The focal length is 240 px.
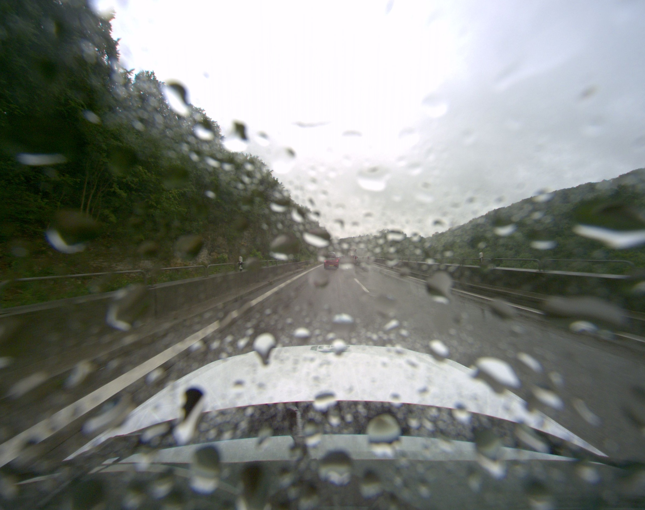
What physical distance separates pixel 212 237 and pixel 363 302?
23565mm

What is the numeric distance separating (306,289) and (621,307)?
950cm

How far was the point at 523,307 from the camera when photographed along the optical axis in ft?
21.7

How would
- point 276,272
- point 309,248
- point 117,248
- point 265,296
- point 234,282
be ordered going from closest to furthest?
point 265,296 → point 234,282 → point 276,272 → point 117,248 → point 309,248

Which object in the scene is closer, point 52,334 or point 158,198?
point 52,334

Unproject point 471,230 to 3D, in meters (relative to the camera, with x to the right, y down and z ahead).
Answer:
(6.66, -1.03, 11.16)

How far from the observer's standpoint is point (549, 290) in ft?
24.9

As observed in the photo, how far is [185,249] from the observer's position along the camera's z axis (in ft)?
74.0

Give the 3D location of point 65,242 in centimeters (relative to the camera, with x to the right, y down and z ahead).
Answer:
(-1855, -76, 1714)

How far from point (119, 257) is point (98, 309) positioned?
61.7 feet

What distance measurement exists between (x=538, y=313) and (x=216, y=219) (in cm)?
2819

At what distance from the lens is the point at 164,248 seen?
2076 cm

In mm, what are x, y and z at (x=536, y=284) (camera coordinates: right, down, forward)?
(7020, 1011, 8103)

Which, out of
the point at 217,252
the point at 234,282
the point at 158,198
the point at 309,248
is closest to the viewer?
the point at 234,282

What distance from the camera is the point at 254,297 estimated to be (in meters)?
8.90

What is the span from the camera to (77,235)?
1808cm

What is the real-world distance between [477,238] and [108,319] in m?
12.9

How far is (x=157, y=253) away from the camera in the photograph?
20787 mm

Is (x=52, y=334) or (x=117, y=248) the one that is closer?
(x=52, y=334)

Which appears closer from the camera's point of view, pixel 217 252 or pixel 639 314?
pixel 639 314

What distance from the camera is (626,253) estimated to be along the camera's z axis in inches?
1198

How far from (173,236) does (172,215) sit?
2.30 metres

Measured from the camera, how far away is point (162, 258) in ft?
69.1
